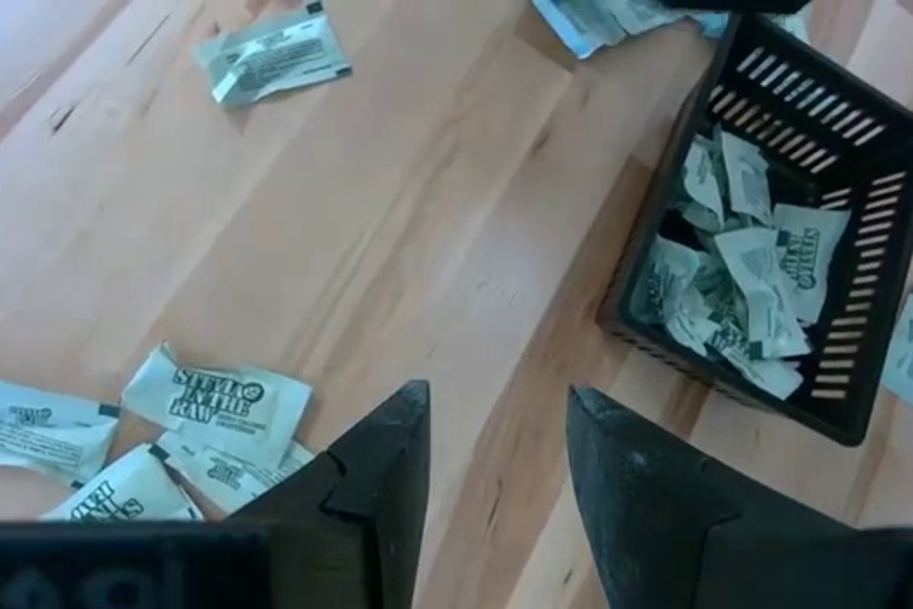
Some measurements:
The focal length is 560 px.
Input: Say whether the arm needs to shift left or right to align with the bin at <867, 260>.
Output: Right
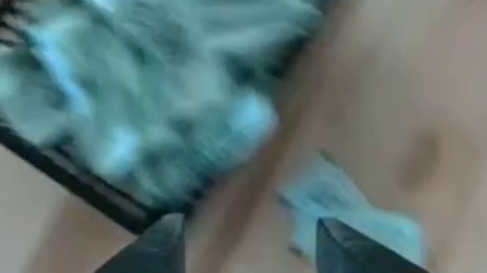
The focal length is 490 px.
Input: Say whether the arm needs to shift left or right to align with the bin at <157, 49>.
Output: Left
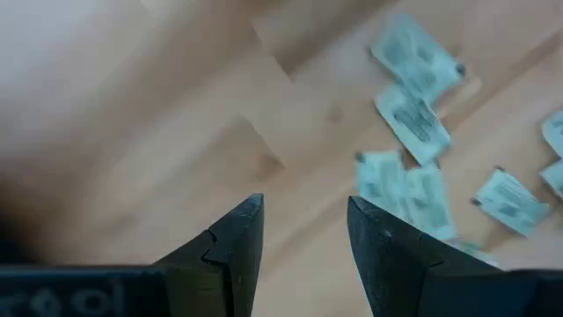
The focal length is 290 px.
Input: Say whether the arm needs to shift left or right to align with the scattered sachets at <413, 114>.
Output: Right
